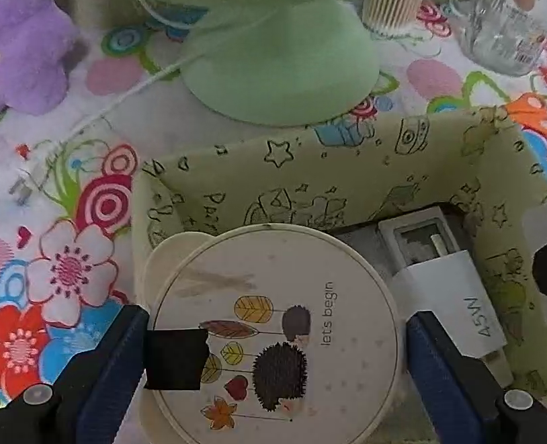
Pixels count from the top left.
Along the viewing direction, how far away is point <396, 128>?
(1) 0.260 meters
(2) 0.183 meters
(2) 0.183 meters
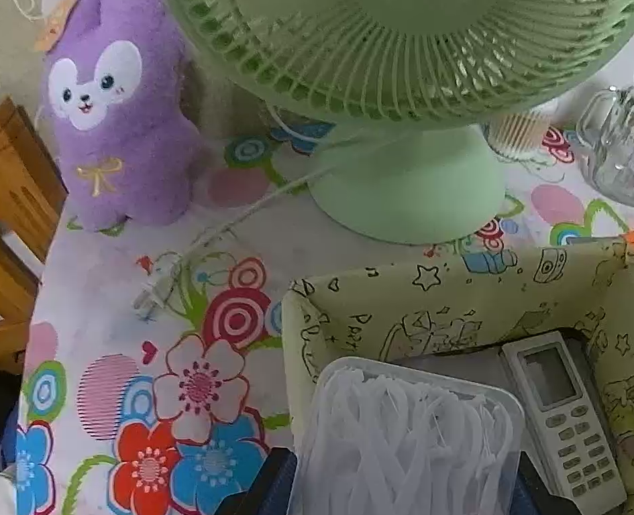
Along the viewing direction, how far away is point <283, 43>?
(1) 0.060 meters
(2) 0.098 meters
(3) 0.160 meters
(3) 0.160 meters
